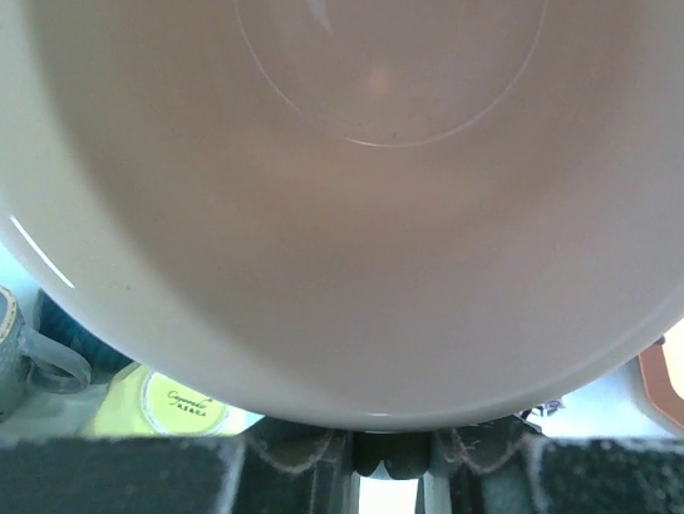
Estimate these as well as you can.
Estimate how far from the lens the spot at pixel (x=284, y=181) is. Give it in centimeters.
13 centimeters
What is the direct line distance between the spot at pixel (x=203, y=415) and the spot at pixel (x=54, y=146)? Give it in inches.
8 inches
